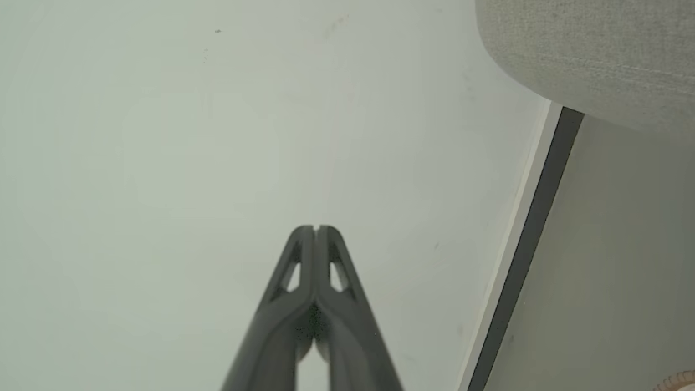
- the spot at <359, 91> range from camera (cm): 64.2
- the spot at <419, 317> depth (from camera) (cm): 82.8
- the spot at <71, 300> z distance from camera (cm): 71.0
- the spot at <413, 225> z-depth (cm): 74.6
